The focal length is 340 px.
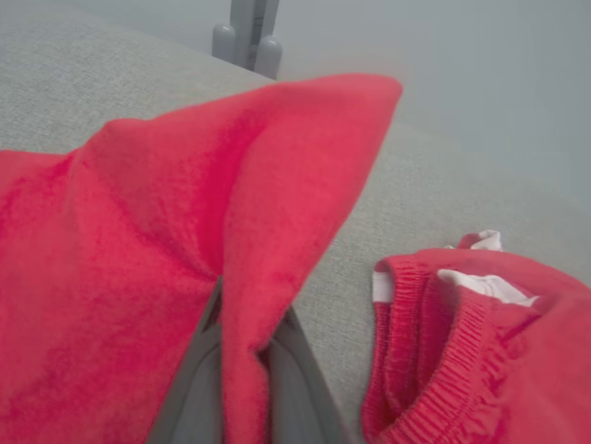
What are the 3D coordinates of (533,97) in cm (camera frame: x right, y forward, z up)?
(32.3, 50.0, 17.0)

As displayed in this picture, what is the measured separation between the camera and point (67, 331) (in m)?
0.143

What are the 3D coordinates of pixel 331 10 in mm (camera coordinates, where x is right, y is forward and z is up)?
(49, 468, 291)

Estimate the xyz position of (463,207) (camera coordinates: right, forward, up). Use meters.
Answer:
(0.121, 0.265, 0.011)

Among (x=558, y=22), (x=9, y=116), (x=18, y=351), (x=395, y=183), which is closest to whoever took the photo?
(x=18, y=351)

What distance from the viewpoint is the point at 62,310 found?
14.4 centimetres

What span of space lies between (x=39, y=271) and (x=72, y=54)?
0.180 m

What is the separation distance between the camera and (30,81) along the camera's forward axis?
204 millimetres

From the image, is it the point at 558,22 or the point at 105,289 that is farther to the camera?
the point at 558,22

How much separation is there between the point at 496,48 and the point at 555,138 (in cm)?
17.8

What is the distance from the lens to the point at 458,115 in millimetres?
552

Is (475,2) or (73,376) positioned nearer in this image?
(73,376)

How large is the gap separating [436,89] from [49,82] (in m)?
0.502

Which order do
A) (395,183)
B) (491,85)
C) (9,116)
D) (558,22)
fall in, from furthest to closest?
1. (491,85)
2. (558,22)
3. (395,183)
4. (9,116)

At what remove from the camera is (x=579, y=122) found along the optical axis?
20.13 inches

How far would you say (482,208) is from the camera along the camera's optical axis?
0.269 metres

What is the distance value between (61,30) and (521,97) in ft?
1.854

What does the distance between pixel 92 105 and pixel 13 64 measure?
0.072m

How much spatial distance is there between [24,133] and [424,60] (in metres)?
0.497

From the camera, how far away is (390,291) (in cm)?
19.9

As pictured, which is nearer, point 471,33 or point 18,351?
point 18,351

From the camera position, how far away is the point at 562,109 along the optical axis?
503 mm

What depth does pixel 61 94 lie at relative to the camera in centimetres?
20.6
